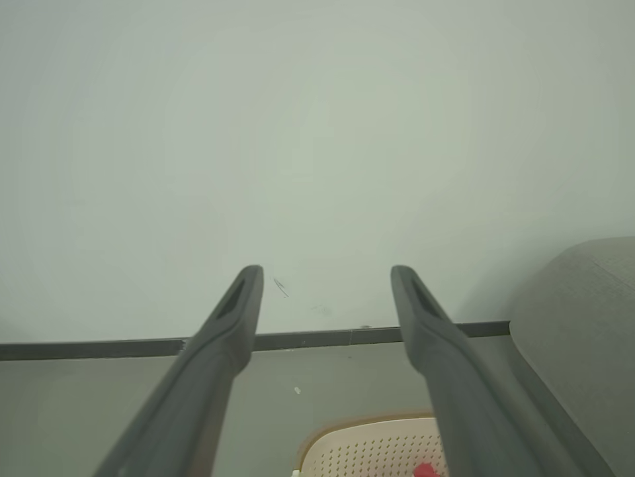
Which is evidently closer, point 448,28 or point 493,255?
point 448,28

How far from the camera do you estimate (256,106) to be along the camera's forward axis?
1.556 ft

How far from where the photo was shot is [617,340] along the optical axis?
40.8 centimetres

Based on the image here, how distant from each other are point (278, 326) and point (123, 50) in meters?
0.548

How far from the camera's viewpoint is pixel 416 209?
580mm

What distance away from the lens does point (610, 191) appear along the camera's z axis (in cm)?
58.6

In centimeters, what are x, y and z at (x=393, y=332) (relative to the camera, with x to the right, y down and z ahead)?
(17.2, 21.2, 73.4)

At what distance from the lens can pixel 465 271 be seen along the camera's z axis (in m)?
0.664

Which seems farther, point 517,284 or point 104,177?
point 517,284

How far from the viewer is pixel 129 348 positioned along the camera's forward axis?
0.692m

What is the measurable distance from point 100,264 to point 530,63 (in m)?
0.788

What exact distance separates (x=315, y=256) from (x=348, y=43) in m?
0.355

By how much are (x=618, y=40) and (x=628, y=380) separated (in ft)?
1.643

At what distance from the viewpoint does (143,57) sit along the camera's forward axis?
17.01 inches

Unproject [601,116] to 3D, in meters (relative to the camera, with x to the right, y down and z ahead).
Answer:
(0.487, -0.208, 0.511)

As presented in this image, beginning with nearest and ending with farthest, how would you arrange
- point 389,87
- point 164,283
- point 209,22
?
point 209,22
point 389,87
point 164,283

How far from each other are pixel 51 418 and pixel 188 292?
31.0cm

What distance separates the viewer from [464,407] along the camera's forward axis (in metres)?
0.062

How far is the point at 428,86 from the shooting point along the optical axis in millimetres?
473

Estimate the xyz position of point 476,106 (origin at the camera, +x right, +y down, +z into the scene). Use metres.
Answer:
(0.251, -0.208, 0.492)

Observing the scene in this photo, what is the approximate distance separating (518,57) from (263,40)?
0.375m

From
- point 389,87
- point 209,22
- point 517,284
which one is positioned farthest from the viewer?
point 517,284

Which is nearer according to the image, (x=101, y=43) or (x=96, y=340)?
(x=101, y=43)
